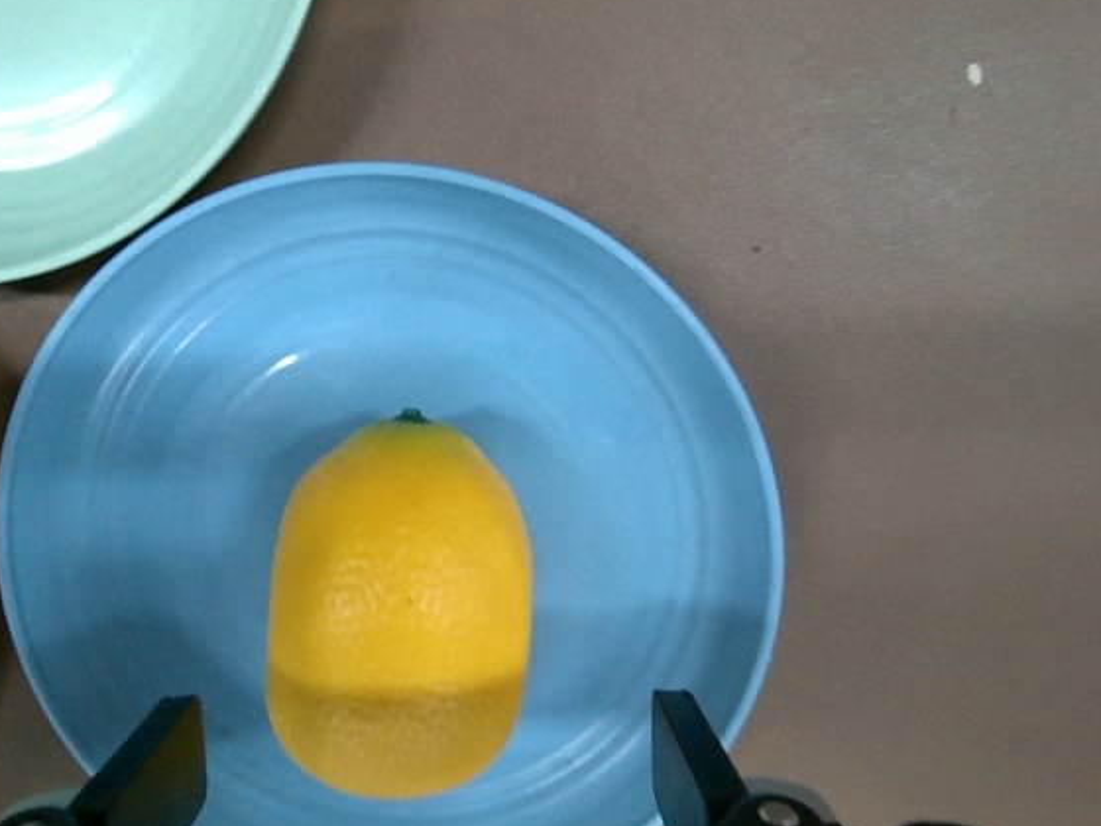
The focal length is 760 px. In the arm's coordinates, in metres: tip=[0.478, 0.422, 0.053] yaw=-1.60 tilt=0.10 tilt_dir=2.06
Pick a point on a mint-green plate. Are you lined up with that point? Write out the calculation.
Mint-green plate: pixel (38, 103)
Spot straight below the gripper: (428, 706)
Error right in the image ~ -0.102 m
Error up in the image ~ 0.136 m
Image right, in the arm's axes = (cos(yaw), sin(yaw)) = (cos(-1.60), sin(-1.60)) = (-0.029, -1.000)
Image up, in the arm's axes = (-sin(yaw), cos(yaw)) = (1.000, -0.029)
Move = error right * image right + error up * image up = -0.102 * (-0.029, -1.000) + 0.136 * (1.000, -0.029) = (0.139, 0.098) m
New position = tip + move = (0.478, 0.422) + (0.139, 0.098) = (0.617, 0.520) m
Length of the move = sqrt(0.139**2 + 0.098**2) = 0.170 m
Lined up (within 0.02 m)? 0.170 >= 0.02, so no
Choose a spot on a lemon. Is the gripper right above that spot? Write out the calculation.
Lemon: pixel (402, 563)
Spot straight below the gripper: (428, 706)
Error right in the image ~ -0.004 m
Error up in the image ~ 0.035 m
Image right, in the arm's axes = (cos(yaw), sin(yaw)) = (cos(-1.60), sin(-1.60)) = (-0.029, -1.000)
Image up, in the arm's axes = (-sin(yaw), cos(yaw)) = (1.000, -0.029)
Move = error right * image right + error up * image up = -0.004 * (-0.029, -1.000) + 0.035 * (1.000, -0.029) = (0.035, 0.003) m
New position = tip + move = (0.478, 0.422) + (0.035, 0.003) = (0.513, 0.425) m
Length of the move = sqrt(0.035**2 + 0.003**2) = 0.035 m
Lined up (within 0.02 m)? 0.035 >= 0.02, so no
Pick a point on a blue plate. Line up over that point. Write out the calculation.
Blue plate: pixel (305, 303)
Spot straight below the gripper: (428, 706)
Error right in the image ~ -0.034 m
Error up in the image ~ 0.085 m
Image right, in the arm's axes = (cos(yaw), sin(yaw)) = (cos(-1.60), sin(-1.60)) = (-0.029, -1.000)
Image up, in the arm's axes = (-sin(yaw), cos(yaw)) = (1.000, -0.029)
Move = error right * image right + error up * image up = -0.034 * (-0.029, -1.000) + 0.085 * (1.000, -0.029) = (0.086, 0.032) m
New position = tip + move = (0.478, 0.422) + (0.086, 0.032) = (0.564, 0.454) m
Length of the move = sqrt(0.086**2 + 0.032**2) = 0.092 m
Lined up before the move (within 0.02 m)? 0.092 >= 0.02, so no
